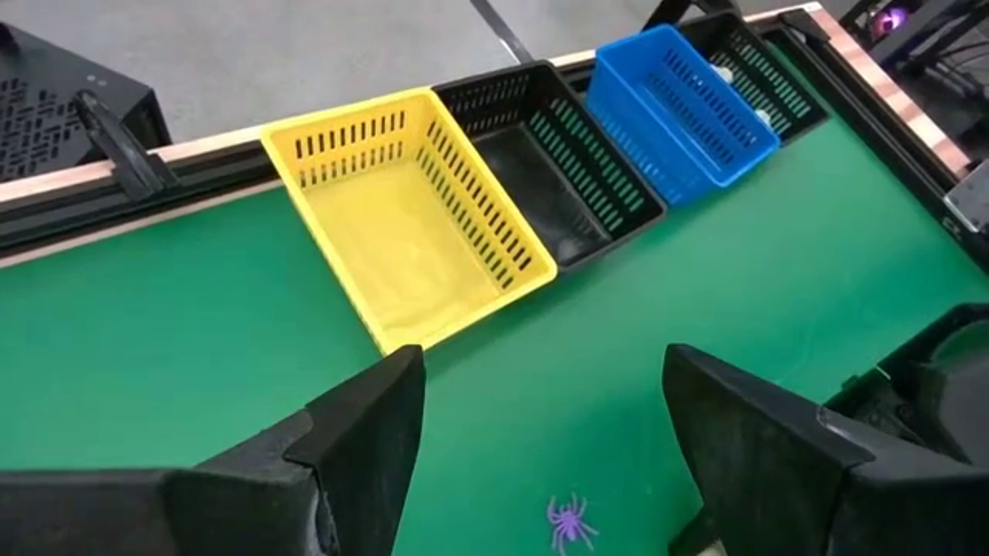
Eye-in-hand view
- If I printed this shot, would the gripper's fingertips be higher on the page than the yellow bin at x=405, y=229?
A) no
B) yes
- A) no
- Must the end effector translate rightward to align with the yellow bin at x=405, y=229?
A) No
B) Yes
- A) No
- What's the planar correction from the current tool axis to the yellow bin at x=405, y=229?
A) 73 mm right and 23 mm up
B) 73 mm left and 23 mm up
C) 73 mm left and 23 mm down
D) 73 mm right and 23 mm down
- C) 73 mm left and 23 mm down
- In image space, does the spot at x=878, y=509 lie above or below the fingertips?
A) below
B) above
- A) below
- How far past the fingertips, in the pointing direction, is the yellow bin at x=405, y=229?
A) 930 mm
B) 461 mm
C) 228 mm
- C) 228 mm
